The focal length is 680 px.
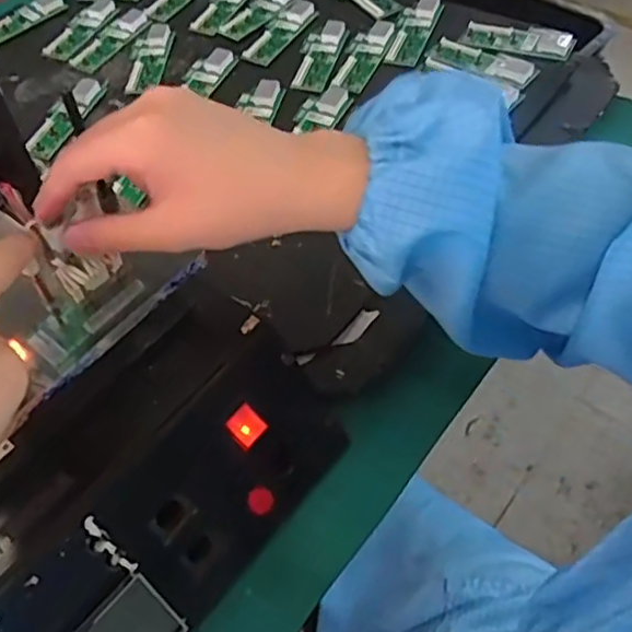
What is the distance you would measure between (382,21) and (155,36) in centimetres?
22.6

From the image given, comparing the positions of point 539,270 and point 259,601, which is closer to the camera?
point 539,270

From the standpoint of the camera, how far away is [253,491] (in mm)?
382

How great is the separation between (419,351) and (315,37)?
36.1 centimetres

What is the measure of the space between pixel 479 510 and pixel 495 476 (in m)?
0.069

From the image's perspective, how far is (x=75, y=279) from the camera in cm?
34.9

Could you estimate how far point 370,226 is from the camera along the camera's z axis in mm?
309

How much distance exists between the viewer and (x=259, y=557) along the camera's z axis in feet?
1.322

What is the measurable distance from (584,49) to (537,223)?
0.733 meters

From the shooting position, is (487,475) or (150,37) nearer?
(150,37)

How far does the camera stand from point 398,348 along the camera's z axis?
45.6cm

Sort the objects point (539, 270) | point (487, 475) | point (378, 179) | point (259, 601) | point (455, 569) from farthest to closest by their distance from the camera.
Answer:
point (487, 475)
point (455, 569)
point (259, 601)
point (539, 270)
point (378, 179)

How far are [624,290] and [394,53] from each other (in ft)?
1.290

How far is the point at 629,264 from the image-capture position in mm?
317

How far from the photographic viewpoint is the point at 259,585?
0.395 meters

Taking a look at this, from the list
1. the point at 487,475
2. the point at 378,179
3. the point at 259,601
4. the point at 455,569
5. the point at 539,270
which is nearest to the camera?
the point at 378,179

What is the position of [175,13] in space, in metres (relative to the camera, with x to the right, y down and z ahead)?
(-0.147, -0.317, 0.695)

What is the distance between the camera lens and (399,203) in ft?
0.981

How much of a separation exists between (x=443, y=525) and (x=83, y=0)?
0.653 m

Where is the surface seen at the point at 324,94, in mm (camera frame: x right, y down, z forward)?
(7, -198, 603)

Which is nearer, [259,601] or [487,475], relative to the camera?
[259,601]

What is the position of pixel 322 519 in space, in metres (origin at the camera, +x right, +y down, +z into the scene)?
(0.003, 0.123, 0.419)

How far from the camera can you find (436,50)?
2.075ft
